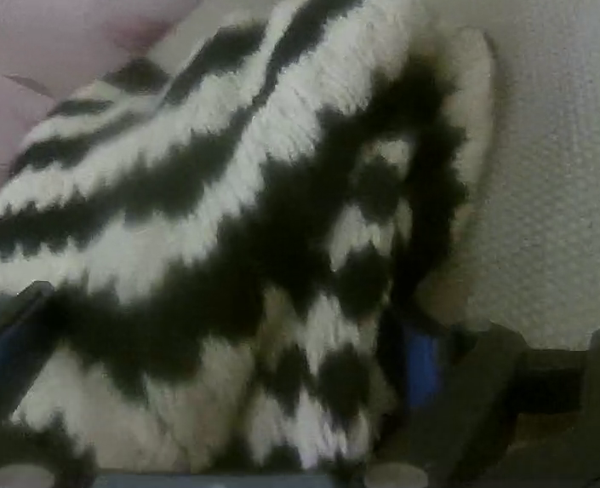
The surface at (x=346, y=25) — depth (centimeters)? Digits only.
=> 12
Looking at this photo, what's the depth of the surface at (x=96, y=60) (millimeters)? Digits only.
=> 547
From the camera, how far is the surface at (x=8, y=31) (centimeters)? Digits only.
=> 51
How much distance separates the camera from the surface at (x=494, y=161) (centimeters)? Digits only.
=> 16
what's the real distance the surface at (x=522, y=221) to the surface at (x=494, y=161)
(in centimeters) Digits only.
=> 2
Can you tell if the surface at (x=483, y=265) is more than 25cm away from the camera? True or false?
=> false
